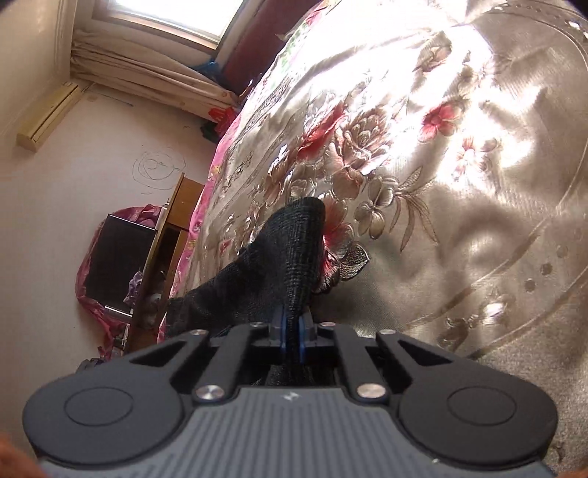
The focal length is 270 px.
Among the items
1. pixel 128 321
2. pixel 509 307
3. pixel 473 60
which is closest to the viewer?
pixel 509 307

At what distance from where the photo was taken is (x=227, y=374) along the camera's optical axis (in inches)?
2.45

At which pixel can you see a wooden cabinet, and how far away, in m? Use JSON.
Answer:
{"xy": [173, 235], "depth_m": 1.632}

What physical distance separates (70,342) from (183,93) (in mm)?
2269

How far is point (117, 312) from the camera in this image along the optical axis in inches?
55.99

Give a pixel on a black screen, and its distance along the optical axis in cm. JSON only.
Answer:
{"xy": [117, 257], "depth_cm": 166.0}

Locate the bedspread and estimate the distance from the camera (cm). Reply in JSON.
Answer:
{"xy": [441, 184], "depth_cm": 15.1}

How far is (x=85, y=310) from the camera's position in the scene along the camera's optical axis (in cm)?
150.8

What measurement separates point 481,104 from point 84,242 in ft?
7.422

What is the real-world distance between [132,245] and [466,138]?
203.1 centimetres

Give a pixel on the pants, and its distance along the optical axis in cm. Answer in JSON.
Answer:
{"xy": [291, 242], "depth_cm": 16.0}

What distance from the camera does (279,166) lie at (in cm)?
42.1

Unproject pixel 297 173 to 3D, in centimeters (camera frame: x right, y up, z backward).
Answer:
(1.0, 9.5, -34.8)

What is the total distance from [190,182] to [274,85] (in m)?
1.141

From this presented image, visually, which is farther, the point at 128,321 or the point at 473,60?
the point at 128,321

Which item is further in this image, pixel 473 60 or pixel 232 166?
pixel 232 166

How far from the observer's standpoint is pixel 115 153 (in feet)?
6.480

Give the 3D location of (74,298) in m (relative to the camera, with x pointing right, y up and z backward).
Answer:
(-1.540, -0.365, -1.487)

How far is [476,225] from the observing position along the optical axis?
0.120 metres

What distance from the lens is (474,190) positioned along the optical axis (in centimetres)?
12.6

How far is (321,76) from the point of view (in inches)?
16.09
